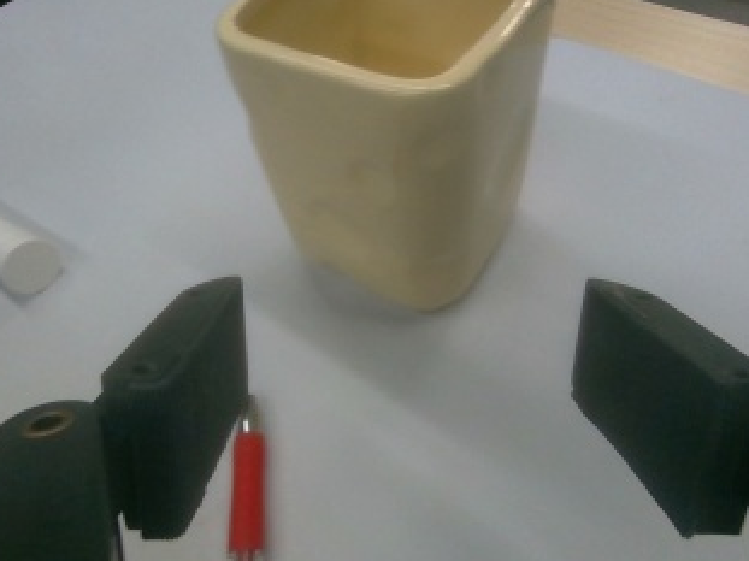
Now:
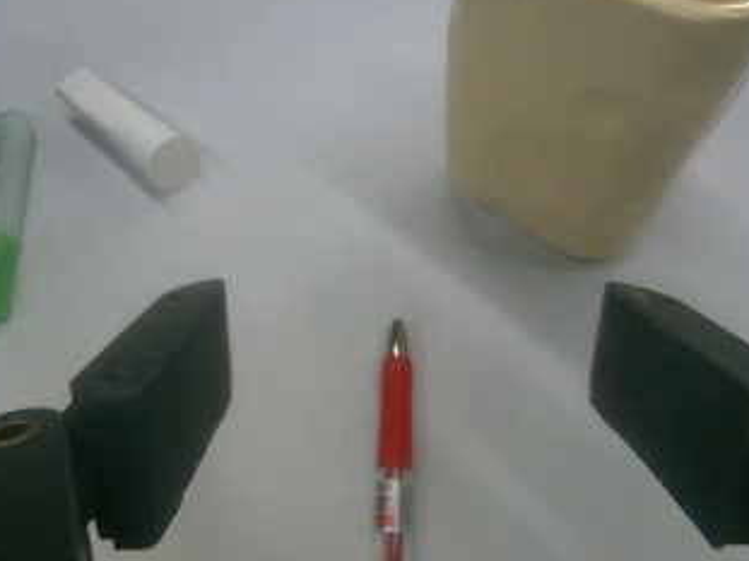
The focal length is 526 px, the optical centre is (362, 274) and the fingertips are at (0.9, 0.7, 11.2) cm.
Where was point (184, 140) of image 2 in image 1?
[41, 243]
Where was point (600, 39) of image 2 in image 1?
[349, 118]
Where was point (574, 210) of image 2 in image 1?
[396, 267]
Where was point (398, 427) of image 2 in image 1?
[249, 510]
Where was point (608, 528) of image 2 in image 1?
out of view
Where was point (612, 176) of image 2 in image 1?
[411, 233]
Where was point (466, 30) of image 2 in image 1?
[254, 120]
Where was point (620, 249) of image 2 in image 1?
[456, 296]
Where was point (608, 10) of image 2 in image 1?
[343, 94]
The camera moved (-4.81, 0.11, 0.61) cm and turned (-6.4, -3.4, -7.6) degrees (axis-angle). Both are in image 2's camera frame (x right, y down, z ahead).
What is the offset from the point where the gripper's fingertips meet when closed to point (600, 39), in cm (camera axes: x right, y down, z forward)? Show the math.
Match in image 1: (349, 118)
Lens distortion: small
Corrected for the turn = (349, 118) rotated by (6.4, 3.4, 7.6) degrees = (406, 53)
Parallax in x = 406 - 600 = -194 px
Pixels from centre = 406 - 362 = 44 px
Depth = (focal length × move right - pixels from centre × move ahead) / parallax = (526 × (-4.81) - 44 × 0.61) / (-194) = (-2530.06 - 26.84) / (-194) = -2556.9 / (-194) = 13.2 cm
Right of the camera = (x - centre x) × depth / focal length = (600 - 362) × 13.2 / 526 = 6.0 cm
Down from the camera = (y - centre y) × depth / focal length = (39 - 274) × 13.2 / 526 = -5.9 cm
From the fingertips = (right, down, depth) - fingertips = (6.0, -5.9, 13.2) - (0.9, 0.7, 11.2) = (5.1, -6.6, 2.0) cm
Would the fingertips close on that exact spot? no
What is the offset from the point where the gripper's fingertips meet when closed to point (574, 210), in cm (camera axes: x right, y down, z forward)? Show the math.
Match in image 1: (396, 267)
Lens distortion: small
Corrected for the turn = (396, 267) rotated by (6.4, 3.4, 7.6) degrees = (432, 215)
Parallax in x = 432 - 574 = -142 px
Pixels from centre = 432 - 362 = 70 px
Depth = (focal length × move right - pixels from centre × move ahead) / parallax = (526 × (-4.81) - 70 × 0.61) / (-142) = (-2530.06 - 42.7) / (-142) = -2572.76 / (-142) = 18.1 cm
Right of the camera = (x - centre x) × depth / focal length = (574 - 362) × 18.1 / 526 = 7.3 cm
Down from the camera = (y - centre y) × depth / focal length = (210 - 274) × 18.1 / 526 = -2.2 cm
From the fingertips = (right, down, depth) - fingertips = (7.3, -2.2, 18.1) - (0.9, 0.7, 11.2) = (6.4, -2.9, 6.9) cm
Would the fingertips close on that exact spot? no
